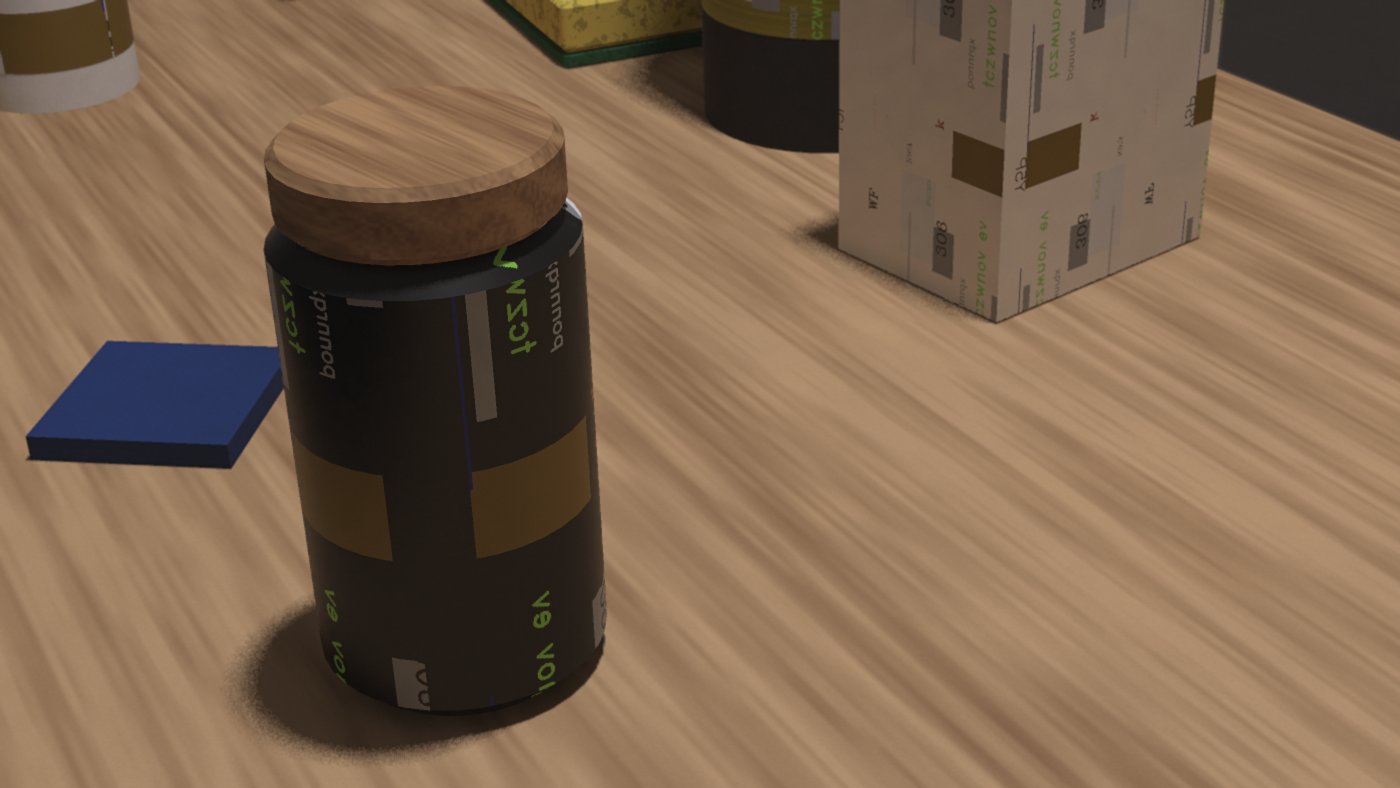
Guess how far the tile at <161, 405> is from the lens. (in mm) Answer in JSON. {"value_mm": 512}
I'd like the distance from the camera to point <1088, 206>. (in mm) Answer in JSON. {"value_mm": 561}
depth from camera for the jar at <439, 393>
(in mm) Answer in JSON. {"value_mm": 364}
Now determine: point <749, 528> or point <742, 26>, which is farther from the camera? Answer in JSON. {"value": "point <742, 26>"}
